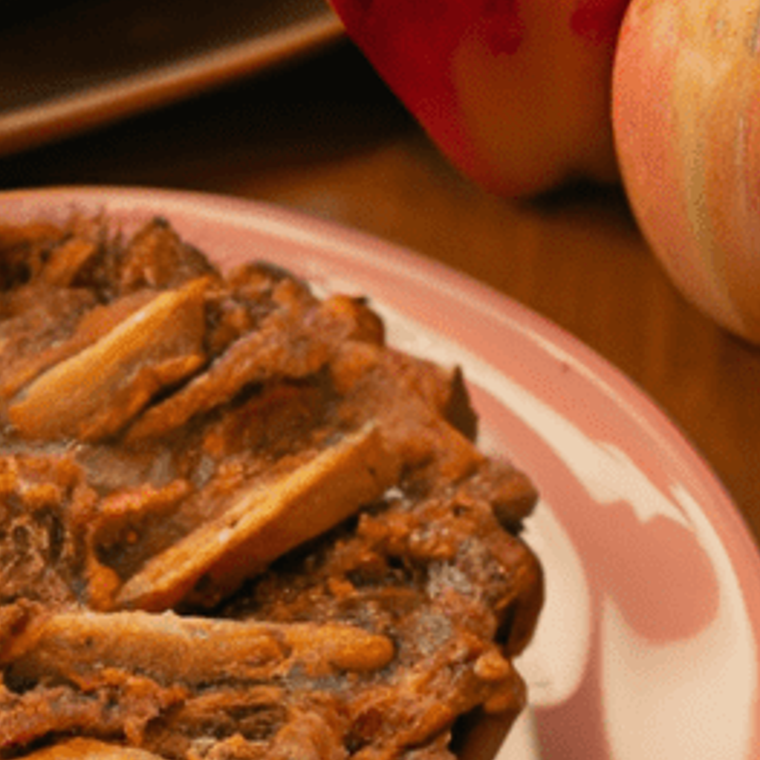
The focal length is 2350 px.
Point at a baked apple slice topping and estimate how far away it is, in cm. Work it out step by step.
Position in the image: (192, 648)
Edge pixels: (18, 645), (391, 651)
Apparent size = sqrt((391 - 18)^2 + (651 - 645)^2) = 373 px
Physical size: about 4.6 cm
Depth = focal length * physical size / apparent size = 2350 * 4.6 / 373 = 29.0 cm
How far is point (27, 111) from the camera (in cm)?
43.9
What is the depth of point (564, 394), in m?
0.353
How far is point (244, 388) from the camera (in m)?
0.324
